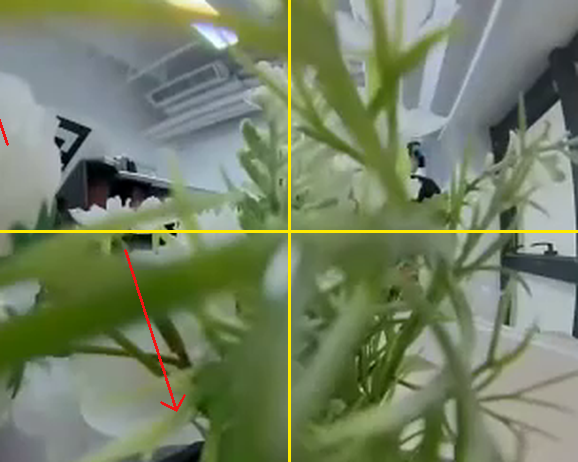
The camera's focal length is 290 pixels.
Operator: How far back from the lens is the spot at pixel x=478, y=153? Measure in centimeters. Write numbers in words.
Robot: One hundred sixty-nine centimetres
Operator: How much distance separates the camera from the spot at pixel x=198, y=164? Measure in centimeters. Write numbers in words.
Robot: Three hundred thirty-nine centimetres
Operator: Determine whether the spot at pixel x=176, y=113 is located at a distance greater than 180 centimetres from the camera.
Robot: Yes
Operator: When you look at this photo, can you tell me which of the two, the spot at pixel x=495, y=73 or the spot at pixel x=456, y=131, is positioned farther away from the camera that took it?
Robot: The spot at pixel x=456, y=131
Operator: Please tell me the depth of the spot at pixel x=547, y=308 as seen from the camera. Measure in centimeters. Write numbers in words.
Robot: One hundred ten centimetres
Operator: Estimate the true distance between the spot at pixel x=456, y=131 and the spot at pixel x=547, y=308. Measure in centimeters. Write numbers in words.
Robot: One hundred eighteen centimetres
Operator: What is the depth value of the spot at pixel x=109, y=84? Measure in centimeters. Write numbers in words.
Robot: Two hundred ninety centimetres
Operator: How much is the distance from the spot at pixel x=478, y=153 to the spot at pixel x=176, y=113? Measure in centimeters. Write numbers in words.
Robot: Two hundred ninety-two centimetres
